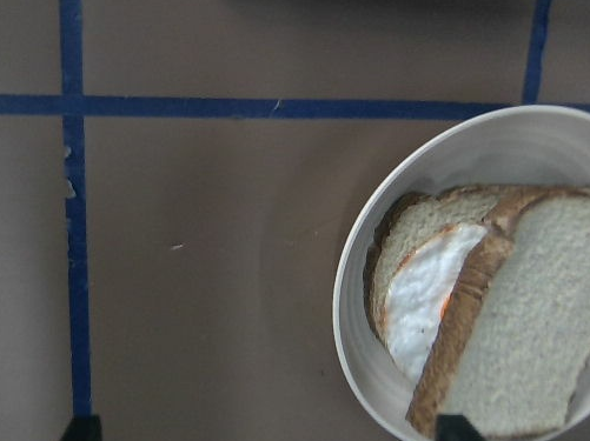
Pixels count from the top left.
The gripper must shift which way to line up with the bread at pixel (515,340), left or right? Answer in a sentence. To center on the bread at pixel (515,340), the arm must translate right.
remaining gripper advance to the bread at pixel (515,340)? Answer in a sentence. Only counting the approach direction, the bread at pixel (515,340) is forward of the fingertip plane by 4.4 in.
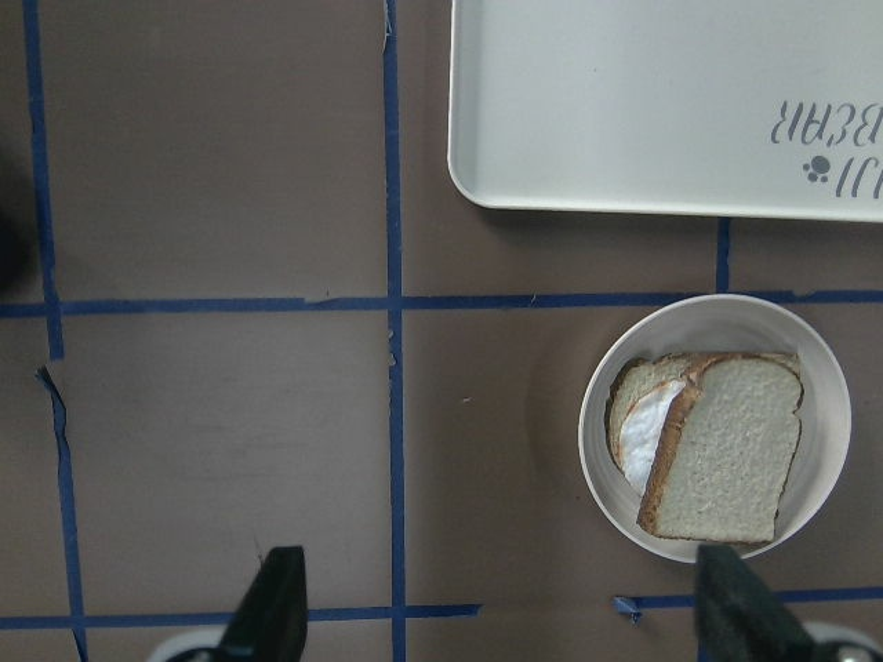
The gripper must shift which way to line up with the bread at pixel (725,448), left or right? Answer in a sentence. To center on the bread at pixel (725,448), the arm must translate right.
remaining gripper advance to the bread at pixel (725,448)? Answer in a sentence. Only counting the approach direction, the bread at pixel (725,448) is forward of the fingertip plane by 11.4 in.
